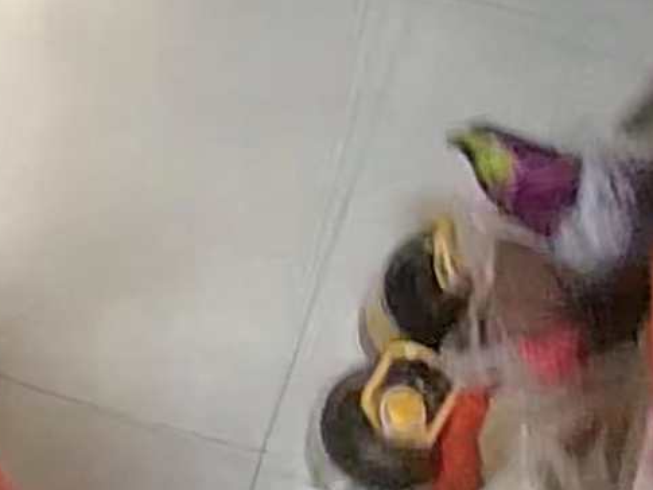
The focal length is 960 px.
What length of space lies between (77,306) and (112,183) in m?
0.214

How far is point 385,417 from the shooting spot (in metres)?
1.039

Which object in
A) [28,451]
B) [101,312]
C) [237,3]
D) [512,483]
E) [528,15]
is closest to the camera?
[512,483]

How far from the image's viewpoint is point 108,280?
4.858ft

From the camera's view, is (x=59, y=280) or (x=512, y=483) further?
(x=59, y=280)

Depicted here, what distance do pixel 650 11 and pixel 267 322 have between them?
3.060 feet

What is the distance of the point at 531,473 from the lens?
83.6 centimetres

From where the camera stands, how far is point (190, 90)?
158.4cm

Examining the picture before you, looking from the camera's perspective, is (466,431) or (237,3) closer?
(466,431)

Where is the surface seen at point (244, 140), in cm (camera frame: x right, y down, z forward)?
(-13.6, -17.2, 157.8)

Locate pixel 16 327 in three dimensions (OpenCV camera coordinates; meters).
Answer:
(-0.471, 0.126, 1.423)

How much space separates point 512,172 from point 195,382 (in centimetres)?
67.2

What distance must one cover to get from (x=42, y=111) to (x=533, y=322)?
0.960 m

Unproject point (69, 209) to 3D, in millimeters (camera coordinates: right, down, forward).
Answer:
(-414, -58, 1518)

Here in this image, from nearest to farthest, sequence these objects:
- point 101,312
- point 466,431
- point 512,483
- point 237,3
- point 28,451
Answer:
point 512,483 < point 466,431 < point 28,451 < point 101,312 < point 237,3

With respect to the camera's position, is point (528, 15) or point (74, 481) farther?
point (528, 15)

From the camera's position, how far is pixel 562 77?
1891 millimetres

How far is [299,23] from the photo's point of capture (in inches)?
63.17

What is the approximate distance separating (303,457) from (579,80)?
3.182 feet

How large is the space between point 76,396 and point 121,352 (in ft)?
0.316

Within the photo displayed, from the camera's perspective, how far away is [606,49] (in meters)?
1.839

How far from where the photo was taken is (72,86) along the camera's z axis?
61.27 inches

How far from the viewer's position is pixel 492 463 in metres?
0.879
